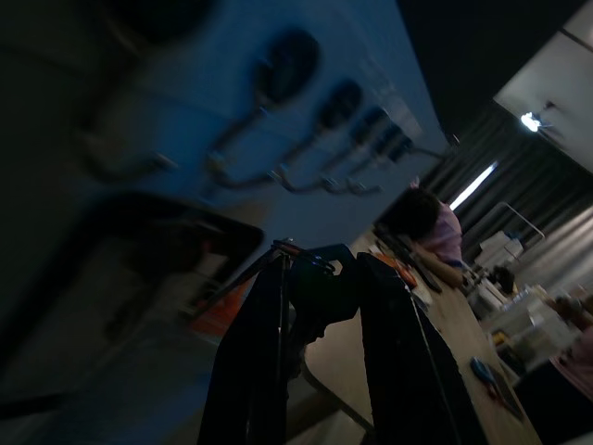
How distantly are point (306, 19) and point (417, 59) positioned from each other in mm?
70

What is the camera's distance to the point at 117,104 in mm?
83

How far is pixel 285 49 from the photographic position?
9.7cm

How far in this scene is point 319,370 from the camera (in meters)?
0.522

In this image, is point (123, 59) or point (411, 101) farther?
point (411, 101)

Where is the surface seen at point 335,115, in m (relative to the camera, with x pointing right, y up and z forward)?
(0.013, 0.040, 0.141)

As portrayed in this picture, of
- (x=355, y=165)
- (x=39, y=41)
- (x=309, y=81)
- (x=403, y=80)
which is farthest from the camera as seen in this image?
(x=355, y=165)

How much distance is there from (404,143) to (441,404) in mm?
180

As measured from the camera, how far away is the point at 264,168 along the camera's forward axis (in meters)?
0.136

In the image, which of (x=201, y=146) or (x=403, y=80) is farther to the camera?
(x=403, y=80)

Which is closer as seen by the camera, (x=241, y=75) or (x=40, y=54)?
(x=40, y=54)

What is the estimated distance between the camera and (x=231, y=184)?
129 millimetres

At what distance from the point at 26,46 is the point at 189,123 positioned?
0.122 feet

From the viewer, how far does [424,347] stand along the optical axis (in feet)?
0.248

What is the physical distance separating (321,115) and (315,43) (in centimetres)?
3.4

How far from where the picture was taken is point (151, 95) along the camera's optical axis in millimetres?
85

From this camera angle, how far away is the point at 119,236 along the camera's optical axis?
0.366 ft

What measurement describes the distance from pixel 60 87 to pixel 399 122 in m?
0.153

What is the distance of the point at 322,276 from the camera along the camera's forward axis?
4.12 inches

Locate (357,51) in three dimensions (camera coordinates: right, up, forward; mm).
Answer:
(18, 53, 116)

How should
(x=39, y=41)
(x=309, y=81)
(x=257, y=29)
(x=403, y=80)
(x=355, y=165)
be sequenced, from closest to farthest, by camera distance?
(x=39, y=41), (x=257, y=29), (x=309, y=81), (x=403, y=80), (x=355, y=165)

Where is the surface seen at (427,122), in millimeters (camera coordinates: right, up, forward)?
(72, 56, 214)
